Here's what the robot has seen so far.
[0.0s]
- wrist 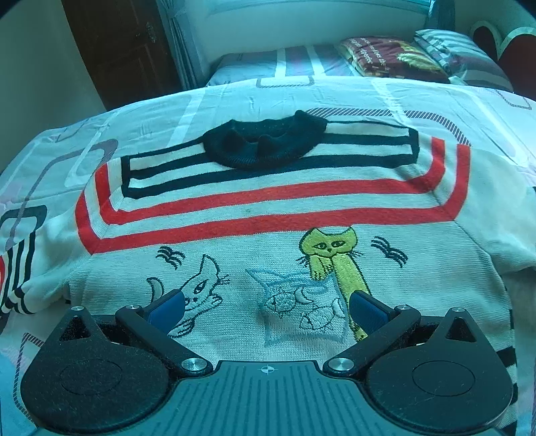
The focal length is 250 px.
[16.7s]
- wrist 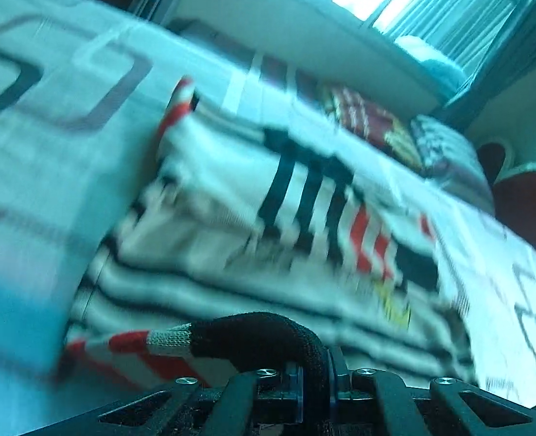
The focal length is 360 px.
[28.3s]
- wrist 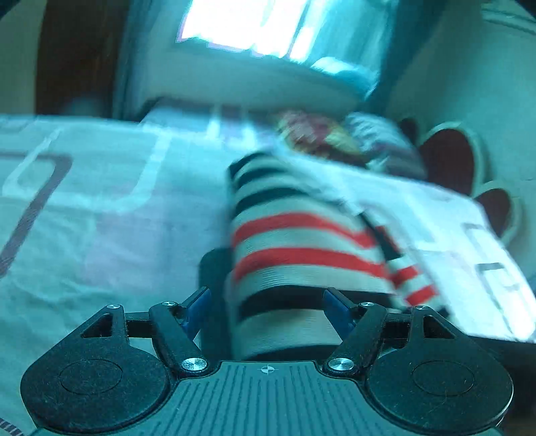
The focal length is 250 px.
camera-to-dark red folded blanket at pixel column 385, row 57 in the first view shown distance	916 mm
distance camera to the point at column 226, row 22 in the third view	1347 mm
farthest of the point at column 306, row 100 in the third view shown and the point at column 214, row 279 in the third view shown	the point at column 306, row 100 in the third view shown
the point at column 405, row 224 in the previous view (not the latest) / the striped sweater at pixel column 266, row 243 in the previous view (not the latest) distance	289 mm
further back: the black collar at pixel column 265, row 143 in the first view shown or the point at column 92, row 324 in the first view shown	the black collar at pixel column 265, row 143 in the first view shown
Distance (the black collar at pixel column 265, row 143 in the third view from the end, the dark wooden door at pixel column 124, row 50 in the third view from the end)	2076 mm
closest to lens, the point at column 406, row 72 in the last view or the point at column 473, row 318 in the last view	the point at column 473, row 318 in the last view
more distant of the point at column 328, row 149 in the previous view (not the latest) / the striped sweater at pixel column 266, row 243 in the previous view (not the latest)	the point at column 328, row 149 in the previous view (not the latest)
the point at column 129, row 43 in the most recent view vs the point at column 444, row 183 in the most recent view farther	the point at column 444, row 183 in the most recent view
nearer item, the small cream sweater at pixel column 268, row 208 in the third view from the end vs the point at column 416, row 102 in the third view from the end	the small cream sweater at pixel column 268, row 208 in the third view from the end
